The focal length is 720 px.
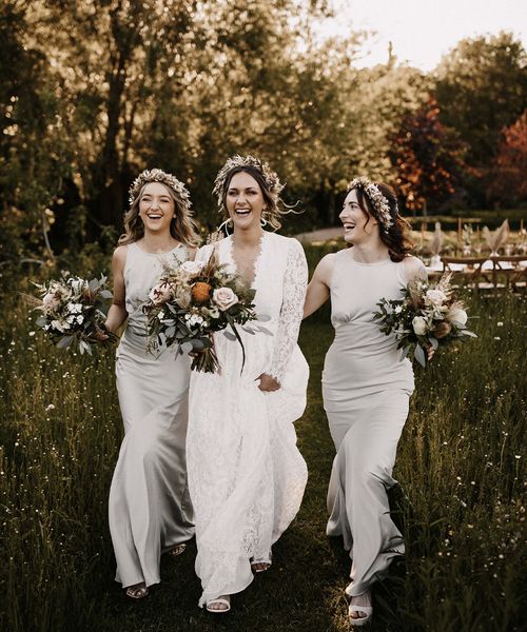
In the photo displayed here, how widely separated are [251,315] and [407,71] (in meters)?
13.8

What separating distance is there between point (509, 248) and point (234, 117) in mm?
6028

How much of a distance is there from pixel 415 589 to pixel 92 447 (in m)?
2.65

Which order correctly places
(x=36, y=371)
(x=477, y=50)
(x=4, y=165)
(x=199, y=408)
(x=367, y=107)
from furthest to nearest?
(x=477, y=50) > (x=367, y=107) > (x=4, y=165) > (x=36, y=371) > (x=199, y=408)

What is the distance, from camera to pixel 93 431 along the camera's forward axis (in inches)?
213

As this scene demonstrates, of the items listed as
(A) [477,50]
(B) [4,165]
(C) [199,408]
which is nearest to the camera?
(C) [199,408]

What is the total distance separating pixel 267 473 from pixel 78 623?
1.33 m

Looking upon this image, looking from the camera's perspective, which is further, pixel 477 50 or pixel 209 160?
pixel 477 50

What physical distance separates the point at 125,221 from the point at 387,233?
1831 millimetres

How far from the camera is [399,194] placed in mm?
25531

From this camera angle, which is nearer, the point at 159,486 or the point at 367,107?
the point at 159,486

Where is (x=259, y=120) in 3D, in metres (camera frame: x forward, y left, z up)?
(14.50, 0.07, 3.94)

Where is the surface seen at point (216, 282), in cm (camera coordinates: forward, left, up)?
(403, 26, 19)

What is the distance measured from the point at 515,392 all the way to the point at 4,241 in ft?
30.3

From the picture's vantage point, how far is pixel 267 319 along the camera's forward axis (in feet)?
15.0

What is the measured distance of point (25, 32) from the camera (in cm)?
1282

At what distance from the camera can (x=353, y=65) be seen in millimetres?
14594

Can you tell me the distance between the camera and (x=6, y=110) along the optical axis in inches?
484

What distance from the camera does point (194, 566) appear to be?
452 cm

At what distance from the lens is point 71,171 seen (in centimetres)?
1193

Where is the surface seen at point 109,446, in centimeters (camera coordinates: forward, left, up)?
(517, 111, -94)

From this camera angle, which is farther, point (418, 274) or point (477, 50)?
point (477, 50)

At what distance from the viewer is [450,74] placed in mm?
53656
